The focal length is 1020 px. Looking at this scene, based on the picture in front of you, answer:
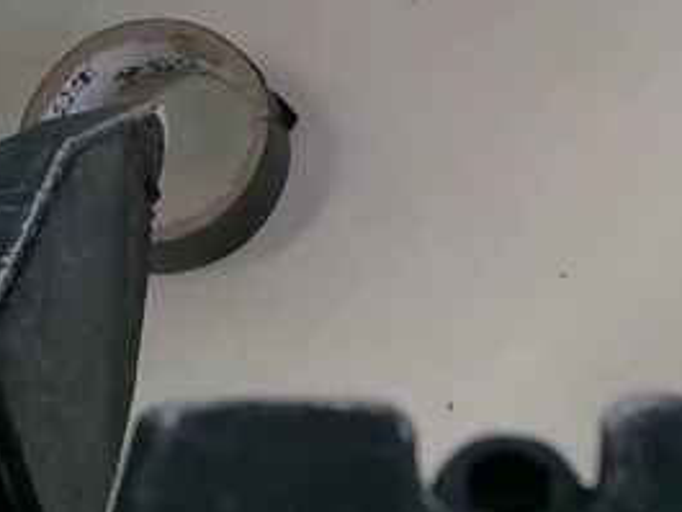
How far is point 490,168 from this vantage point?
209mm

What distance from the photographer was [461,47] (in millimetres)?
218

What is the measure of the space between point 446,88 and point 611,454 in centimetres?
16.5

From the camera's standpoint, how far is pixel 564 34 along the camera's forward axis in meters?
0.215

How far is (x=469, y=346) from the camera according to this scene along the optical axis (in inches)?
7.86

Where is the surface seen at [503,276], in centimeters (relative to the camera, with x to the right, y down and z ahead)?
(3.2, 0.4, 20.3)

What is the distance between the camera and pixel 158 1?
0.233m

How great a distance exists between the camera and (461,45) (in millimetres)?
218

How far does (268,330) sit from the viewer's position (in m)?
0.205

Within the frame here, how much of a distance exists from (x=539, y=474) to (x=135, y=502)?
2.2cm

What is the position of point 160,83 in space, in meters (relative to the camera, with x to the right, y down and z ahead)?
(-0.039, -0.037, 0.219)

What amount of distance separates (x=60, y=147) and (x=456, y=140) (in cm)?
14.1

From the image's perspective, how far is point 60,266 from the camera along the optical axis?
74mm

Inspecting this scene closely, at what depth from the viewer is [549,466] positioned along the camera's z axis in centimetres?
5.9

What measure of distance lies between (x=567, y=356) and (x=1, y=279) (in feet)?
0.478

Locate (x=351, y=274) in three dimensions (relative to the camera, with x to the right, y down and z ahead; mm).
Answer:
(2, 3, 207)
